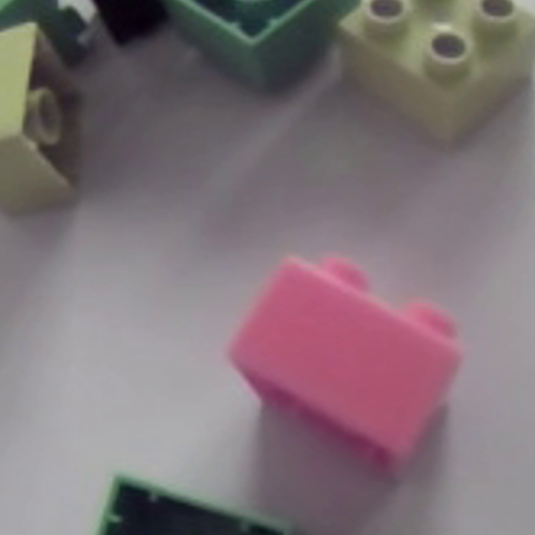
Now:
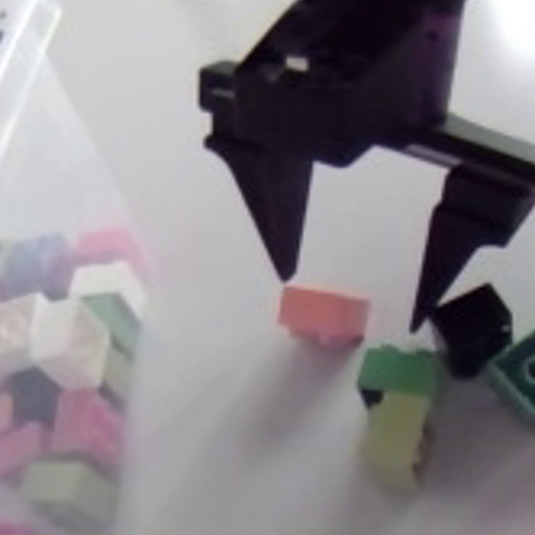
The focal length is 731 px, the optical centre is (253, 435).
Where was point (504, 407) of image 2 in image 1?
[211, 65]
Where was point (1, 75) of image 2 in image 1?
out of view
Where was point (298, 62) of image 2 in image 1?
out of view
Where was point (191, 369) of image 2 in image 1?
out of view
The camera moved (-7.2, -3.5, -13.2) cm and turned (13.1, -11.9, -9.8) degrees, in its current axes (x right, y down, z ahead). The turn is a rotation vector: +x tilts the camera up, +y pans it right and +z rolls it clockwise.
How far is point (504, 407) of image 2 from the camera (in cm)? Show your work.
Same point in image 1: (211, 65)
Lens distortion: too large to triangulate
Estimated depth ~ 30.4 cm
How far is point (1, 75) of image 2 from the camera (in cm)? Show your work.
Same point in image 1: out of view, so can't triangulate
Estimated depth ~ 23.5 cm
